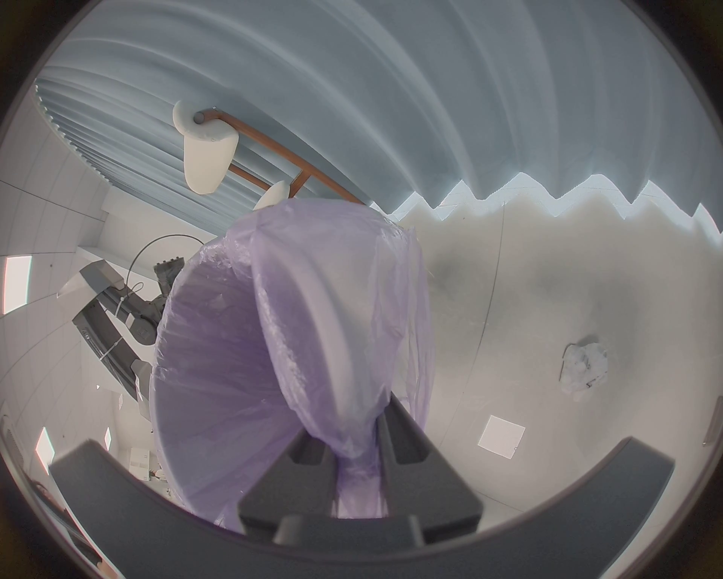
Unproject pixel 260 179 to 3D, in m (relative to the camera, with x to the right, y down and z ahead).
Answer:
(-0.409, -0.450, 0.672)

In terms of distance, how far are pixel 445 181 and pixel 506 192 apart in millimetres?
190

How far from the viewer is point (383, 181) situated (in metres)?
0.628

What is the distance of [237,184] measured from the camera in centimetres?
88.5

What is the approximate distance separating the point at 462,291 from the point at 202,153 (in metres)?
0.835

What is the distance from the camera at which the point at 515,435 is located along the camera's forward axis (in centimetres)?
27.5

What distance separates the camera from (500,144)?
0.332m

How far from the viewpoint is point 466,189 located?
0.541 meters

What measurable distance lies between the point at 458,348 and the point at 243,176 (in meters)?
0.923

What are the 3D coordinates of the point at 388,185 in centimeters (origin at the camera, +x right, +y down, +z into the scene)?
(10.3, -37.4, 64.4)

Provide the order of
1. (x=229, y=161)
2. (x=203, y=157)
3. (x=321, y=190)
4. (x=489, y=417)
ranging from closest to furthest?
1. (x=489, y=417)
2. (x=203, y=157)
3. (x=229, y=161)
4. (x=321, y=190)

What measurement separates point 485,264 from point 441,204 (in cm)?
27.0

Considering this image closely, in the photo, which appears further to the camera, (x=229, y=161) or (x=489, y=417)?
(x=229, y=161)

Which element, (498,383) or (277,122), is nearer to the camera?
(498,383)

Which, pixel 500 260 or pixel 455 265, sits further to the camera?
pixel 455 265

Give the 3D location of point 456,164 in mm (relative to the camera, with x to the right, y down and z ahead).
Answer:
(274, -357, 462)

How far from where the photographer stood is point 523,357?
13.08 inches

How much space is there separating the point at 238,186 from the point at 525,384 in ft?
4.661

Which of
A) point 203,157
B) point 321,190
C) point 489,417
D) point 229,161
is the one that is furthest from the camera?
point 321,190

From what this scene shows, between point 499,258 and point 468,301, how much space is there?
142 millimetres

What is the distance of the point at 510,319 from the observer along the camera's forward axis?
37.9 cm

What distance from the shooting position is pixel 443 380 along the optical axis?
0.438 metres

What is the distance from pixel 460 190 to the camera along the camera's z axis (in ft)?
1.824
